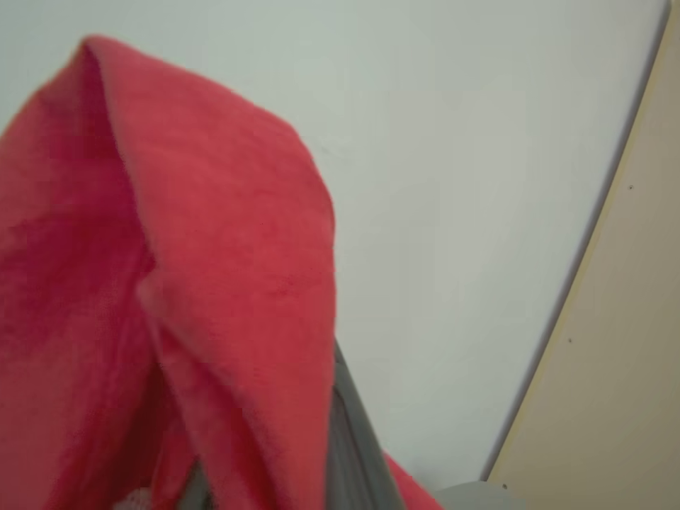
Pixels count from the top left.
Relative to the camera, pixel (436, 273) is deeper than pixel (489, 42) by 9.5 centimetres.
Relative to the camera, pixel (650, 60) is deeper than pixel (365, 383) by 18.3 centimetres.
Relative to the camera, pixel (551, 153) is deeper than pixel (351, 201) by 19.5 centimetres.
